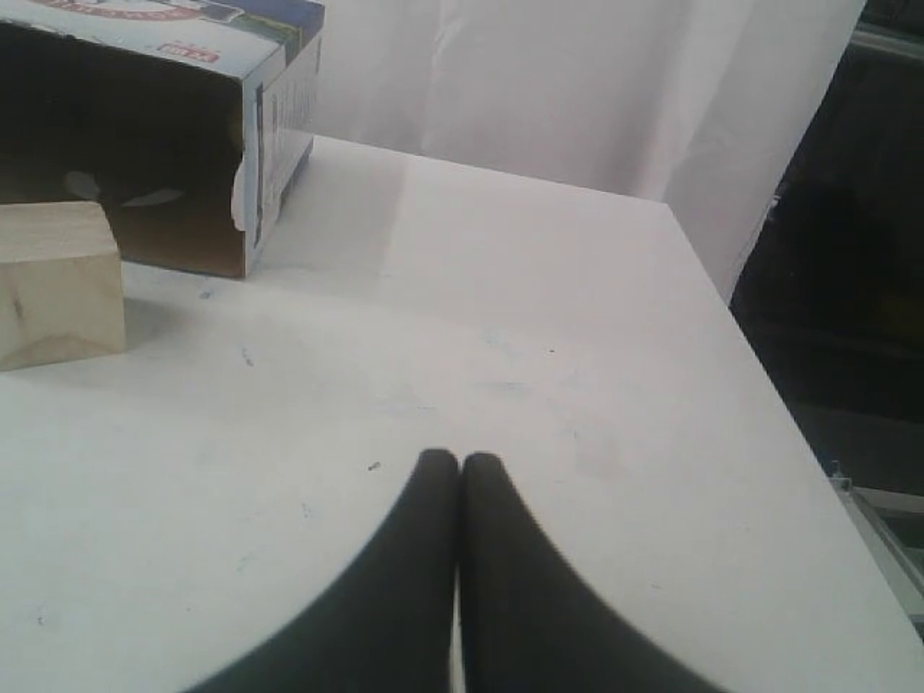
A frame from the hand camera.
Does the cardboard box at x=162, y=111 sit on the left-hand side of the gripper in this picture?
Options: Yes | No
Yes
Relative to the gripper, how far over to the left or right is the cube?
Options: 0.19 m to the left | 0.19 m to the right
0.19 m to the left
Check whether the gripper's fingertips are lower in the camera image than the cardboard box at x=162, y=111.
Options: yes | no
yes
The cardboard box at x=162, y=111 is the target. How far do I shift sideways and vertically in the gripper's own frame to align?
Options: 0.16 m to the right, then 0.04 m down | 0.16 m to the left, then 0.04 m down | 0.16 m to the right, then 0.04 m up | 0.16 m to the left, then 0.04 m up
0.16 m to the left, then 0.04 m up
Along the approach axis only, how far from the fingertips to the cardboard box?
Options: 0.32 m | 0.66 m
0.32 m
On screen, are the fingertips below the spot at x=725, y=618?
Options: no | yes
no
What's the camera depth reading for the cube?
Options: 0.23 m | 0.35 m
0.35 m
